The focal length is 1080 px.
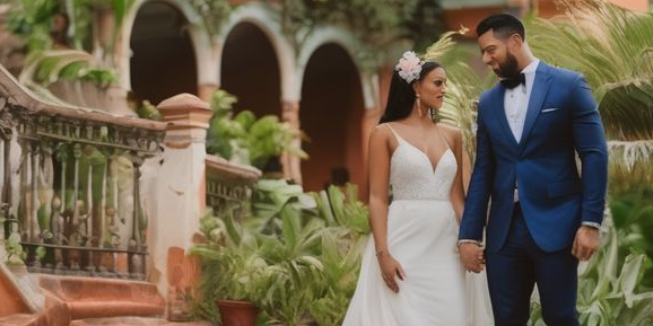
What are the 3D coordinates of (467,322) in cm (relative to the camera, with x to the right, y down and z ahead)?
(56, 64, 431)

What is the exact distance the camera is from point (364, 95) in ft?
61.5

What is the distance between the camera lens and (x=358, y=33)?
18172 mm

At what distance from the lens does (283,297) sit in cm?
773

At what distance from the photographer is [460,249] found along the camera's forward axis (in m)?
4.27

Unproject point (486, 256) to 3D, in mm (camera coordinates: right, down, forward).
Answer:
(642, 377, 4326)

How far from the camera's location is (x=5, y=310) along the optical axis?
6640 millimetres

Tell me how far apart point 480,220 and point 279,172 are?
11.6m

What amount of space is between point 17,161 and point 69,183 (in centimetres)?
146

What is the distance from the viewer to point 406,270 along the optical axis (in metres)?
4.29

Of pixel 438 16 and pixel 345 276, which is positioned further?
pixel 438 16

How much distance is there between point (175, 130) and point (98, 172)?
0.70 metres

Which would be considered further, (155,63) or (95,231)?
(155,63)

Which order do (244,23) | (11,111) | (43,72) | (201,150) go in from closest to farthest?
(11,111)
(201,150)
(43,72)
(244,23)

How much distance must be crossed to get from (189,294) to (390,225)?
4.09 meters

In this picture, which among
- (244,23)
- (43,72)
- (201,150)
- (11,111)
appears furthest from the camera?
(244,23)

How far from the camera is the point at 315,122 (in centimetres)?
2180

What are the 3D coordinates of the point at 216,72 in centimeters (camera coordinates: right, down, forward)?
(-161, -132, 1581)

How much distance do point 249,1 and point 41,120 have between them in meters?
9.02

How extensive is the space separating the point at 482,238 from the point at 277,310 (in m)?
3.31

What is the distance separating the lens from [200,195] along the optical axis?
8.58 metres

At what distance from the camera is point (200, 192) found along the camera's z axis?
8.58 meters

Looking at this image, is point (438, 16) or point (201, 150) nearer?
point (201, 150)
